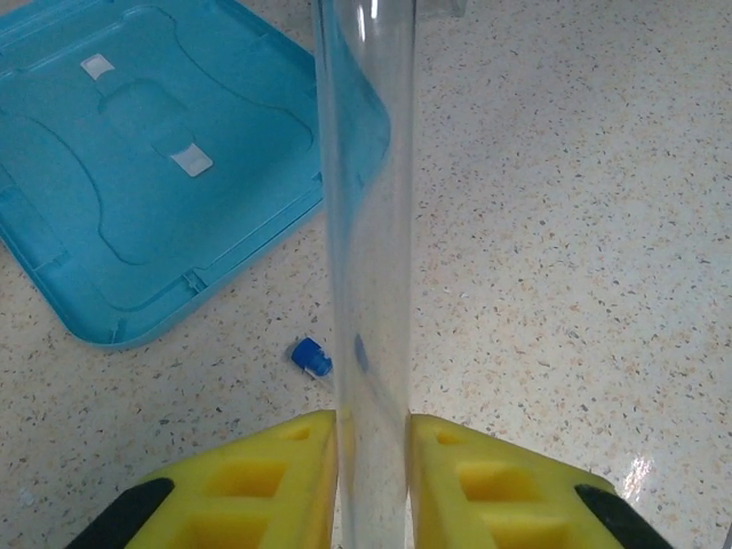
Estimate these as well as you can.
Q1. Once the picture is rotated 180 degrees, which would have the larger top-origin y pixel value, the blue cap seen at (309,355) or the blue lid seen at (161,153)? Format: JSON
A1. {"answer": "the blue lid"}

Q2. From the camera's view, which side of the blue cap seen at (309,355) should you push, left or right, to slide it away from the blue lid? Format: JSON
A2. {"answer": "left"}

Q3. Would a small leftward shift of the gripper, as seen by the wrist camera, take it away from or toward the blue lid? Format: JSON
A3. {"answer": "toward"}

